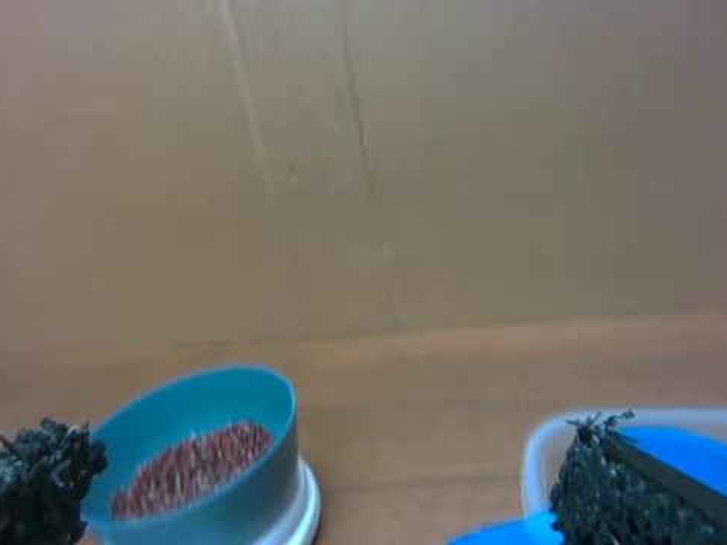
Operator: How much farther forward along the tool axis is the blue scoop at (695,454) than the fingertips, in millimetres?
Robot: 132 millimetres forward.
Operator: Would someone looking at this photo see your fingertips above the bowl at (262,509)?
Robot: Yes.
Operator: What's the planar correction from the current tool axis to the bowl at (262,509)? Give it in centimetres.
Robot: Shift 4.4 centimetres left and 19.5 centimetres down.
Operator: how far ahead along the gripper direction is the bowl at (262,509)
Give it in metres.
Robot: Approx. 0.146 metres.
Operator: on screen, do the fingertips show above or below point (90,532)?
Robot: The fingertips appear above point (90,532) in the picture.
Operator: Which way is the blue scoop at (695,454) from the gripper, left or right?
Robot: It's right for the blue scoop at (695,454).
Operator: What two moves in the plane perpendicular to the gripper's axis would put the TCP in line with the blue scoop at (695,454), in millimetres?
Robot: Shift 201 millimetres right and 134 millimetres down.
